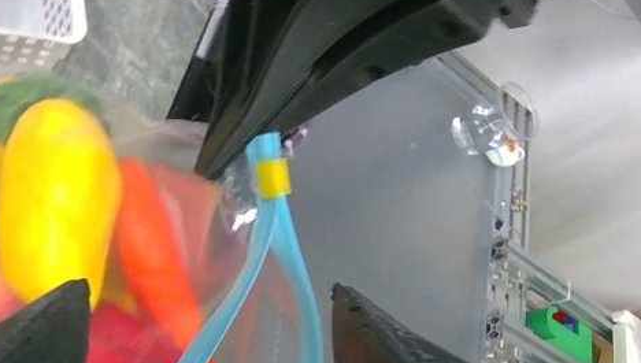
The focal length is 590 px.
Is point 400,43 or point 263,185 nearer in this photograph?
point 400,43

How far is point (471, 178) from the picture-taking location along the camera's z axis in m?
0.923

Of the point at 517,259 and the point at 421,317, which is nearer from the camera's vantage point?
the point at 421,317

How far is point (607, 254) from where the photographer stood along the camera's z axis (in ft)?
5.963

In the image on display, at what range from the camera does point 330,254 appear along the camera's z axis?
684 mm

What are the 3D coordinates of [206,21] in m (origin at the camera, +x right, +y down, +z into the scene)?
(-0.135, -0.186, 0.692)

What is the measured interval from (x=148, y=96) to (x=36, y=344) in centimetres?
53.5

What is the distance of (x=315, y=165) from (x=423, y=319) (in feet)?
0.774

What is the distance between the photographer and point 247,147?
0.230 m

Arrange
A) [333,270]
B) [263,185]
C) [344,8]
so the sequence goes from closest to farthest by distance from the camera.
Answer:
[344,8]
[263,185]
[333,270]

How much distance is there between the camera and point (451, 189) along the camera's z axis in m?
0.880

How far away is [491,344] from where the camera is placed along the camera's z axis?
0.816 meters

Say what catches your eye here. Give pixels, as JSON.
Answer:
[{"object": "smooth yellow fruit", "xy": [54, 200]}, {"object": "orange carrot", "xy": [165, 270]}]

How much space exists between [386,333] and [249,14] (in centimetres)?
16.8

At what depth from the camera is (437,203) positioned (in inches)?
33.43

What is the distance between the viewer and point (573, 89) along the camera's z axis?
1.167m

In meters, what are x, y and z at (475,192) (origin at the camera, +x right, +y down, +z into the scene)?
(0.225, 0.018, 0.917)

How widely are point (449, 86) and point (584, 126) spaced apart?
45.4cm
